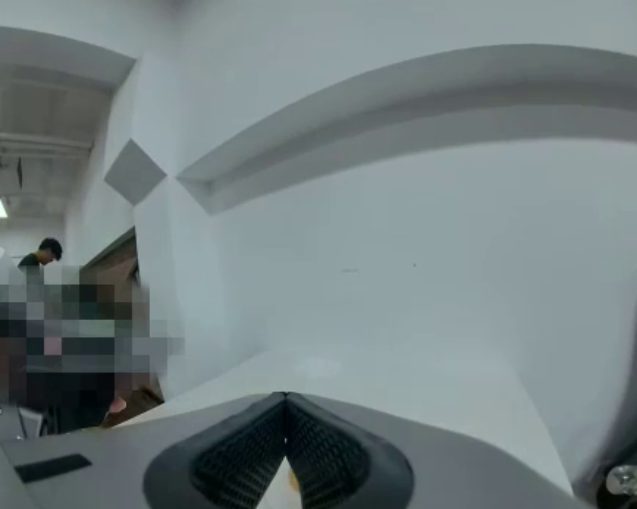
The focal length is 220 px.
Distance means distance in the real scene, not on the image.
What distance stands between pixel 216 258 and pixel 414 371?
0.822 meters

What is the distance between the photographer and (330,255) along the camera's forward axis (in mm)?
641

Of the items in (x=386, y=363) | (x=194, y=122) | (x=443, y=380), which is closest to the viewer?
(x=443, y=380)

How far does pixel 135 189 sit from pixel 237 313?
29.05 inches

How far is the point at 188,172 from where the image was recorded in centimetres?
74.1

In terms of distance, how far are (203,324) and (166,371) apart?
356 mm

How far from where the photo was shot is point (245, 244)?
78.8 cm

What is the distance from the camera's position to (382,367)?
1.846 ft

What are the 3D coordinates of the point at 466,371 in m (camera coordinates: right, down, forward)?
(0.387, 0.287, 0.473)

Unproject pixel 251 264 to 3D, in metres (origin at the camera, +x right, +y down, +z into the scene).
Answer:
(-0.241, 0.035, 0.777)

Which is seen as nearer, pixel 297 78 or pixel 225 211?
pixel 297 78

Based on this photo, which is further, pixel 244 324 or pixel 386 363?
pixel 244 324

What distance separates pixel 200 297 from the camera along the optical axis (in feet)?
2.580

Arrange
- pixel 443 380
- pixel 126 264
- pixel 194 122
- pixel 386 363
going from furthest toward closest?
pixel 126 264 > pixel 194 122 > pixel 386 363 > pixel 443 380

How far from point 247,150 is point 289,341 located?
0.664 m

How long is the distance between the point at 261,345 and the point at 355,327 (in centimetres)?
37.9

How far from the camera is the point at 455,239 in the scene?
499 mm

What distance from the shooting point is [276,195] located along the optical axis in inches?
28.48

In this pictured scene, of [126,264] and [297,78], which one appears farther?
[126,264]

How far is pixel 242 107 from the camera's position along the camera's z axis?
22.83 inches

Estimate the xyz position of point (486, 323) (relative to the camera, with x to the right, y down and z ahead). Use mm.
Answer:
(412, 154, 461)

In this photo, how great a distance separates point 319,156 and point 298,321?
0.522 metres

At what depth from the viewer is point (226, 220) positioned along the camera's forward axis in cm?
83.3
